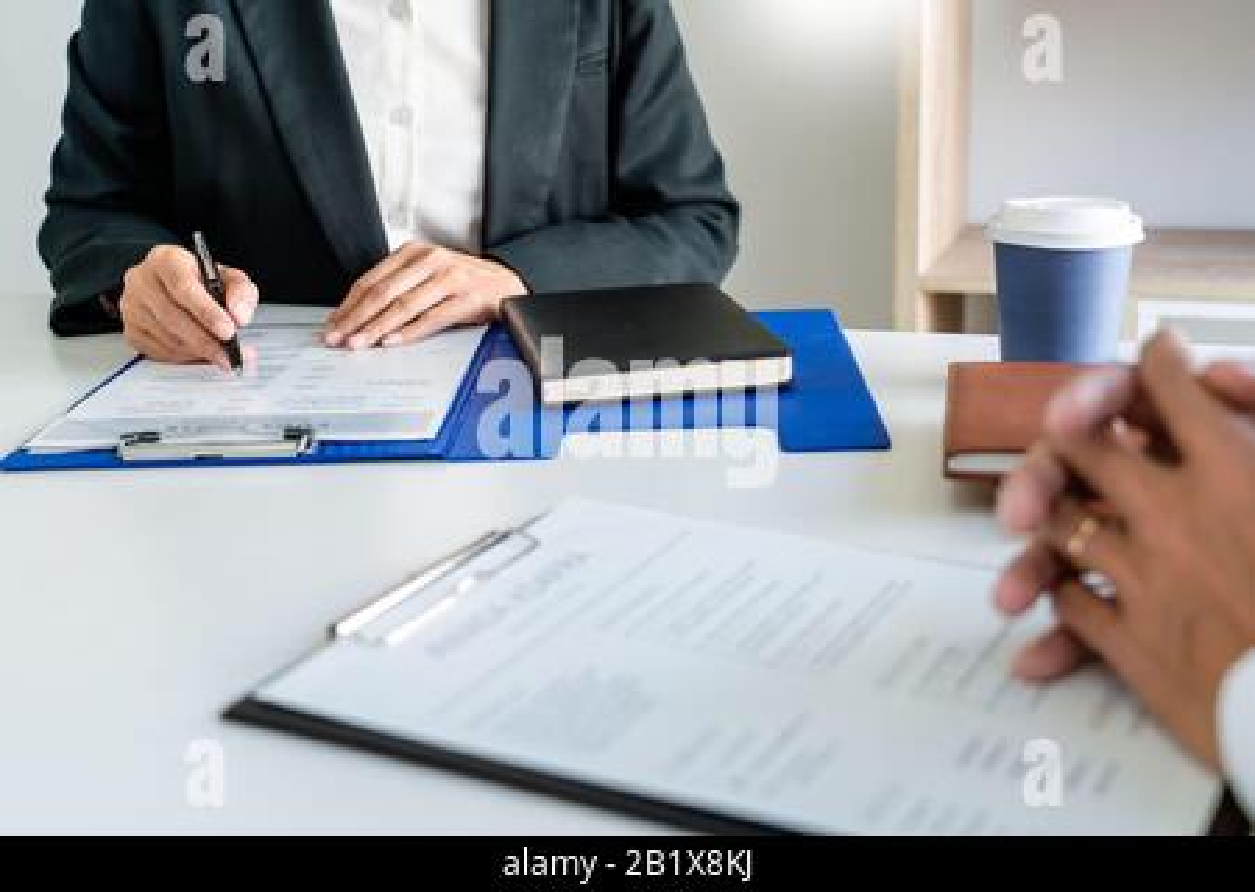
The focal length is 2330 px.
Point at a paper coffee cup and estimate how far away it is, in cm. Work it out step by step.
Position in the image: (1063, 277)
Endpoints: (1050, 360), (1077, 199)
Apparent span = sqrt((1077 - 1050)^2 + (360 - 199)^2) = 163 px
True span ≈ 8.5 cm
Depth = focal length * true span / apparent span = 2330 * 8.5 / 163 = 121.5 cm
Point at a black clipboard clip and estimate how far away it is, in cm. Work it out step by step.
Position in the image: (436, 589)
Endpoints: (333, 639), (534, 536)
Apparent span = sqrt((534 - 333)^2 + (639 - 536)^2) = 226 px
True span ≈ 9.4 cm
Depth = focal length * true span / apparent span = 2330 * 9.4 / 226 = 96.9 cm
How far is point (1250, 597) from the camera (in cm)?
85.3
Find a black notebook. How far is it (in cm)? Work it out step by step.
Position in the image: (645, 344)
Endpoints: (514, 338), (787, 349)
Apparent span = sqrt((787 - 514)^2 + (349 - 338)^2) = 273 px
True span ≈ 14.8 cm
Depth = focal length * true span / apparent span = 2330 * 14.8 / 273 = 126.3 cm
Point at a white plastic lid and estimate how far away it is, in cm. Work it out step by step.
Position in the image: (1066, 224)
Endpoints: (991, 224), (1144, 227)
Apparent span = sqrt((1144 - 991)^2 + (227 - 224)^2) = 153 px
True span ≈ 7.9 cm
Depth = focal length * true span / apparent span = 2330 * 7.9 / 153 = 120.3 cm
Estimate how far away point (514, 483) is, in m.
1.130
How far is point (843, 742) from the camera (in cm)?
86.2
